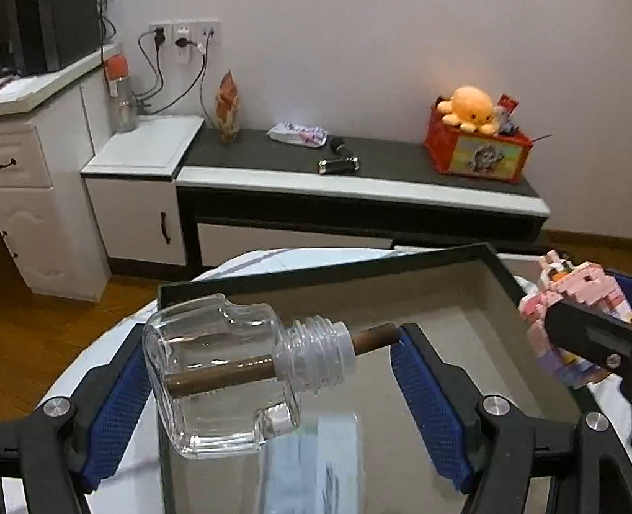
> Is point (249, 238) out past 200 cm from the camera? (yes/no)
no
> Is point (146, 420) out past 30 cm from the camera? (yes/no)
no
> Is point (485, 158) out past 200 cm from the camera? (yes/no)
no
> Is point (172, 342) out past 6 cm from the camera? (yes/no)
yes
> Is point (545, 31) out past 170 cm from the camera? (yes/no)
no
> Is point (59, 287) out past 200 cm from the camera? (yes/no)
no
